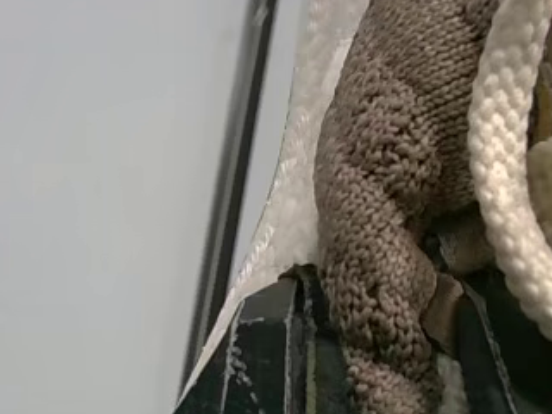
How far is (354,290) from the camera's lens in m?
0.077

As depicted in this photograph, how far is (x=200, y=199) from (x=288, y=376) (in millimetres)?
623

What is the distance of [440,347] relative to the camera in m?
0.075

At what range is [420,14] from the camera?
0.263ft

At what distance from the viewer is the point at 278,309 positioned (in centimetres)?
7.4

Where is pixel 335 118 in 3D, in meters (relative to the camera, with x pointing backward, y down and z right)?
(-0.087, -0.011, 0.008)

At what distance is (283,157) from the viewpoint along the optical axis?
11.3 cm

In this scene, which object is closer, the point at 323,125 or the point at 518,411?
the point at 518,411

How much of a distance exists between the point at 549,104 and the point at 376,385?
0.123 ft

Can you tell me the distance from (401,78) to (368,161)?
1.0cm

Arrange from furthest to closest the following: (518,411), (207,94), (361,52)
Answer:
1. (207,94)
2. (361,52)
3. (518,411)

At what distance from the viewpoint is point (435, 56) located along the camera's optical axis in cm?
7.8

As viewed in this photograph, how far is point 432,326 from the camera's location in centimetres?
7.6

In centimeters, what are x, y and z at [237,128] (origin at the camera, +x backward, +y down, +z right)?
(-70.8, -8.1, -3.9)

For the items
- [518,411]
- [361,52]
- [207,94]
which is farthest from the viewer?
[207,94]

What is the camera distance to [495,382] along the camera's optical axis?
6.5 cm

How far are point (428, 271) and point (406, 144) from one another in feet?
0.049

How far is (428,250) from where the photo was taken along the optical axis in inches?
3.14

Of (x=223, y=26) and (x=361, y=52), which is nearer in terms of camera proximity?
(x=361, y=52)

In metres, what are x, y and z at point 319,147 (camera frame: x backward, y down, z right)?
(-0.089, -0.008, 0.006)

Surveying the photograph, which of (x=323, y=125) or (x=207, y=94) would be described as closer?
(x=323, y=125)
